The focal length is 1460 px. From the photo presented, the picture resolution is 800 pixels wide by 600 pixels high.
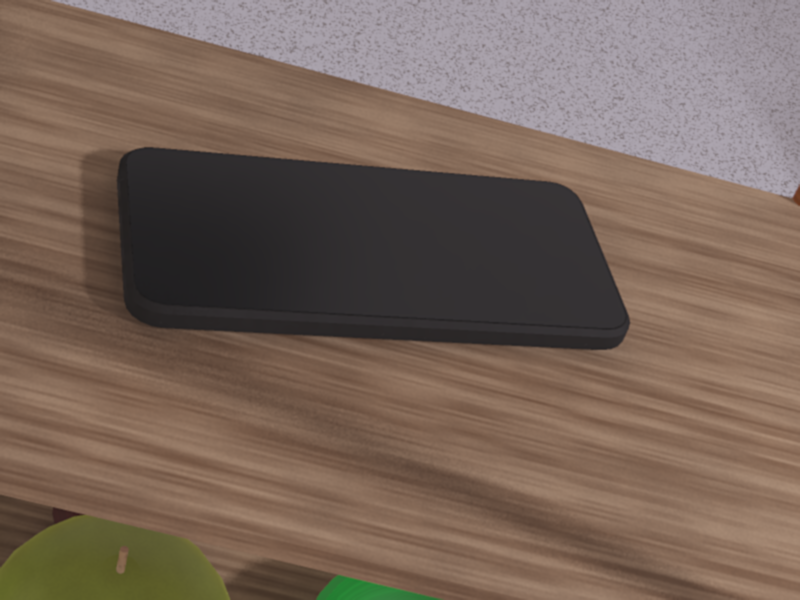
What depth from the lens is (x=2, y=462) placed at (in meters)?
0.33

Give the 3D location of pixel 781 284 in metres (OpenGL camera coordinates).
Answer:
(0.120, 0.005, -0.457)

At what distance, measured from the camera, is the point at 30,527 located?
0.53m

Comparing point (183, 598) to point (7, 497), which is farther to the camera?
point (7, 497)

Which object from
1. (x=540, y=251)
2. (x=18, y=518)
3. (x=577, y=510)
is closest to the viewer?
(x=577, y=510)

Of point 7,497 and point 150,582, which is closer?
point 150,582

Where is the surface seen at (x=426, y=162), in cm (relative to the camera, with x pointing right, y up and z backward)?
(0.8, 4.3, -45.9)

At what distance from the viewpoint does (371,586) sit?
52.5cm

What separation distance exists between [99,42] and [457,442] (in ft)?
0.61

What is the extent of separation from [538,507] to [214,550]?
0.701 feet

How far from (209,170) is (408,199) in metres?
0.06

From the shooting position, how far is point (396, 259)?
0.41 meters

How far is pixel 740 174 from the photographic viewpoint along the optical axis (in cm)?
201.5

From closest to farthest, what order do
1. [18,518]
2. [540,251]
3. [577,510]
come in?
[577,510]
[540,251]
[18,518]

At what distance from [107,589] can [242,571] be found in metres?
0.11

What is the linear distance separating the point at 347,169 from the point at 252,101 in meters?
0.05

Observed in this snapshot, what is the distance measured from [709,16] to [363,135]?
1.99m

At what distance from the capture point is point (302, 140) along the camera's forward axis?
1.480ft

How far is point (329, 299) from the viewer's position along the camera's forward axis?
1.271 feet

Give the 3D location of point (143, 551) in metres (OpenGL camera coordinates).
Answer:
(-0.078, -0.077, -0.445)

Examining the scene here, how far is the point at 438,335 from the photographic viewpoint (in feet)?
1.29

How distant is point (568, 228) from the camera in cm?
43.7

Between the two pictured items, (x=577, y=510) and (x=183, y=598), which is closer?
(x=577, y=510)
